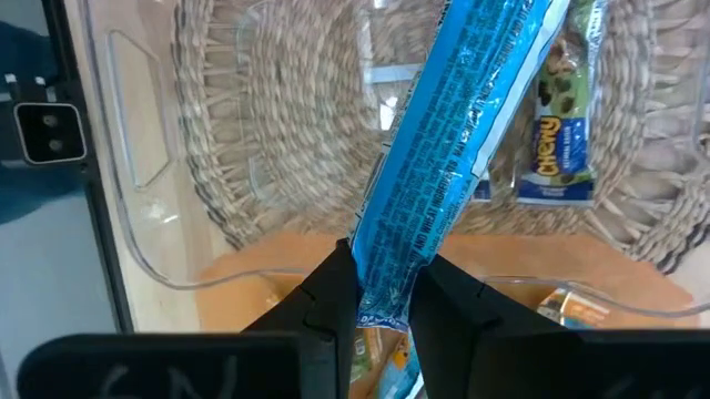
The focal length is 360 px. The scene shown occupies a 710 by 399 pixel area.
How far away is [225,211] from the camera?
0.917ft

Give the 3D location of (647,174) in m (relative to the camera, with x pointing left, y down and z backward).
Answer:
(-0.178, -0.013, -0.216)

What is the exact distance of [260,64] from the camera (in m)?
0.25

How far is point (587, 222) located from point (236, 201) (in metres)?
0.24

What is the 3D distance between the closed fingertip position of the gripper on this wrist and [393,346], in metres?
0.18

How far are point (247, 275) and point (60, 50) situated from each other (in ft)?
0.76

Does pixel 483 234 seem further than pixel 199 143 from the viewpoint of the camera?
No

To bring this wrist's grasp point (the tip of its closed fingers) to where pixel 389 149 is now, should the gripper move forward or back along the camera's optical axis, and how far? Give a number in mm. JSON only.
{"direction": "back", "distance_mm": 23}

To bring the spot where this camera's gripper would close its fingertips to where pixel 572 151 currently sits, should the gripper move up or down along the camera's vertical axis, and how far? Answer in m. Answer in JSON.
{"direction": "up", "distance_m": 0.043}

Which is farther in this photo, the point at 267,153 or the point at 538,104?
the point at 267,153

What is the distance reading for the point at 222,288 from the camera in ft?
0.97

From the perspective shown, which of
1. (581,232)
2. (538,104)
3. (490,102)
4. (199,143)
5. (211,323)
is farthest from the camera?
(211,323)

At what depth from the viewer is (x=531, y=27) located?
0.08 m

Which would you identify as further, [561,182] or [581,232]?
[581,232]

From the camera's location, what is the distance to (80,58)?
280 millimetres

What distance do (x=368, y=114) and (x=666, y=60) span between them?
172 millimetres

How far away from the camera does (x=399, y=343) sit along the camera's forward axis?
10.01 inches

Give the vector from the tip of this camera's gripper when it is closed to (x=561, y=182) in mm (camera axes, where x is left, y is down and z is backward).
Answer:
(-106, -26, -91)

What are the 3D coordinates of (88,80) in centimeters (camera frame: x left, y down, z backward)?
(20.9, -9.2, -28.3)

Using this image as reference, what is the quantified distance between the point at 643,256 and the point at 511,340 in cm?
23.6

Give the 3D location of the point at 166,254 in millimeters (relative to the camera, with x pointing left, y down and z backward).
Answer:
(156, 49, -303)

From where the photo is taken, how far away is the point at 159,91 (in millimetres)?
270

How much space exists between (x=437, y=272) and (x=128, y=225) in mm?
306

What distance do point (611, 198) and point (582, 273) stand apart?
2.00 inches

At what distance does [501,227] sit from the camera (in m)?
0.24

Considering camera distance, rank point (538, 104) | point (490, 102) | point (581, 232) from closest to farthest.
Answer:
point (490, 102) < point (538, 104) < point (581, 232)

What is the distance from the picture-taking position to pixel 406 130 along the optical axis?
83 mm
